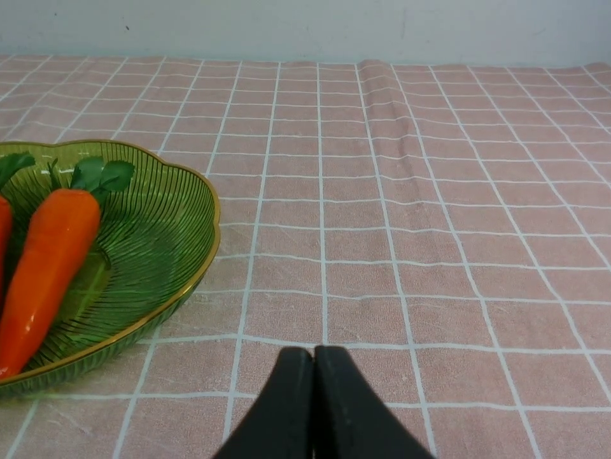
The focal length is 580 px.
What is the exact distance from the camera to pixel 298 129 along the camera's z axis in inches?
22.73

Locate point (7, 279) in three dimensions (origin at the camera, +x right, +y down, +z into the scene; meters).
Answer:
(-0.175, 0.029, 0.338)

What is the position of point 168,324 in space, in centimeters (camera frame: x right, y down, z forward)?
(-7.9, 5.5, 33.1)

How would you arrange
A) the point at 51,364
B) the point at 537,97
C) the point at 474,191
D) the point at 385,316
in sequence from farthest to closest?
1. the point at 537,97
2. the point at 474,191
3. the point at 385,316
4. the point at 51,364

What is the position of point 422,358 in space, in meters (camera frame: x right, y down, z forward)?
(0.064, 0.071, 0.317)

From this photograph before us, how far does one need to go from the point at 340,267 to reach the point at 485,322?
97mm

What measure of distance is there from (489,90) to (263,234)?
391 mm

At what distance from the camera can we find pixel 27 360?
29.5 centimetres

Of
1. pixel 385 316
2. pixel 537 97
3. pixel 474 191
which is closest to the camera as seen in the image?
pixel 385 316

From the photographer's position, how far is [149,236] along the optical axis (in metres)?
0.40

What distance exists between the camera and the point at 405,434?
0.08m

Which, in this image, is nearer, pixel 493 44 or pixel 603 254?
pixel 603 254

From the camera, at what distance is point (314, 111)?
61.7 centimetres

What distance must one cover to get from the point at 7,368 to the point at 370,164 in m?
0.33

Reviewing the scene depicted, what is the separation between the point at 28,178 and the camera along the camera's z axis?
1.373 ft

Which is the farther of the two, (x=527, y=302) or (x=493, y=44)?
(x=493, y=44)

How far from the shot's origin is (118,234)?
401 millimetres

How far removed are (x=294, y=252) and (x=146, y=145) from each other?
223mm

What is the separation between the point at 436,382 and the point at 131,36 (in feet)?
2.07

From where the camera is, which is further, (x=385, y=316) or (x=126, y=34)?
(x=126, y=34)

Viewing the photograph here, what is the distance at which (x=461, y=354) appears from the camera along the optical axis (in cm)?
32.1

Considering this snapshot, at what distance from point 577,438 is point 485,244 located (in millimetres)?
161

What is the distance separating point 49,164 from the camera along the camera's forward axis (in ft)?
1.39
